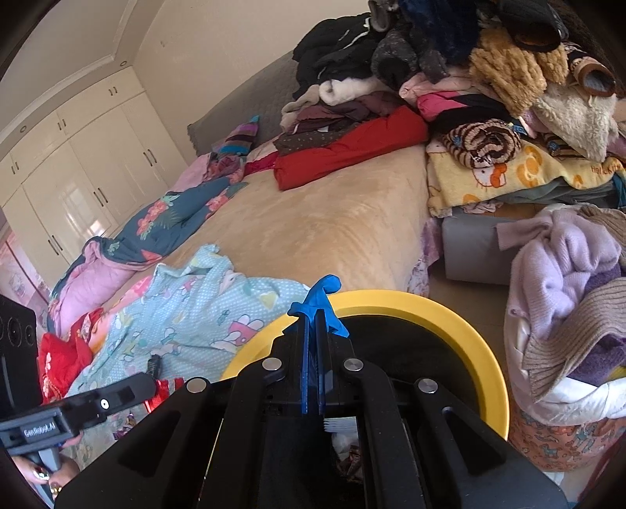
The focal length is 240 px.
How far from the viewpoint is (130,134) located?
6.678 ft

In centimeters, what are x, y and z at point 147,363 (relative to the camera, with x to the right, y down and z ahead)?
(-30.8, 19.9, 34.1)

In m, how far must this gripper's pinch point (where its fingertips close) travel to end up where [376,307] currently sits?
0.122

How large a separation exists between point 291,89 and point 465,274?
1.334 m

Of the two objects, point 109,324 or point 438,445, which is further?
point 109,324

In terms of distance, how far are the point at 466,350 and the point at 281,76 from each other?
1.595 meters

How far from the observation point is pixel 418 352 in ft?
0.672

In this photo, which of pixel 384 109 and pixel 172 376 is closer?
pixel 172 376

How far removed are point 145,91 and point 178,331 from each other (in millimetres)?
3417

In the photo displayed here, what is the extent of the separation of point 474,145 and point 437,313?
0.487m

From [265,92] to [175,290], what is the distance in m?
1.413

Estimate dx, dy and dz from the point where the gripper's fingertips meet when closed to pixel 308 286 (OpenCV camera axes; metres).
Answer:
(-0.005, 0.007, 0.237)

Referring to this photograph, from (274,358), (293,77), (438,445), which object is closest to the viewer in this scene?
(438,445)

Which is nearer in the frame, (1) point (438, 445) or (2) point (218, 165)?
(1) point (438, 445)

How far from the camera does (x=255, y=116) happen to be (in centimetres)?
142.9

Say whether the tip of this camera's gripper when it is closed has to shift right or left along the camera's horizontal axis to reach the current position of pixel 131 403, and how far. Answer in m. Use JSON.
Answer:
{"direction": "left", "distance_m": 0.113}

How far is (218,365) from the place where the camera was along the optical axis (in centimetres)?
28.5

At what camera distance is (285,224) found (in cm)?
54.9

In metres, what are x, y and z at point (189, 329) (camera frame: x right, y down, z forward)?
(-0.222, 0.132, 0.383)

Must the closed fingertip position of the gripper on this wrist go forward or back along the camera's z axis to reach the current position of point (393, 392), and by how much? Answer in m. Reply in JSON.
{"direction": "back", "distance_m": 0.064}

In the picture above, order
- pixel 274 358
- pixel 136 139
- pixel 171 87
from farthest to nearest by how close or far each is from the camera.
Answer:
pixel 136 139, pixel 171 87, pixel 274 358

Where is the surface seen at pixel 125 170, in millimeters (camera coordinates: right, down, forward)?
(-2208, -1031, 2081)

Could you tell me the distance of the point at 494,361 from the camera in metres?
0.128

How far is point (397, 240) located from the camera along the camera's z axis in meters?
0.495

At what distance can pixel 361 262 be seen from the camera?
408 mm

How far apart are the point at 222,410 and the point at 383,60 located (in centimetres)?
74.5

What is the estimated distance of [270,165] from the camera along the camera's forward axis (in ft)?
3.864
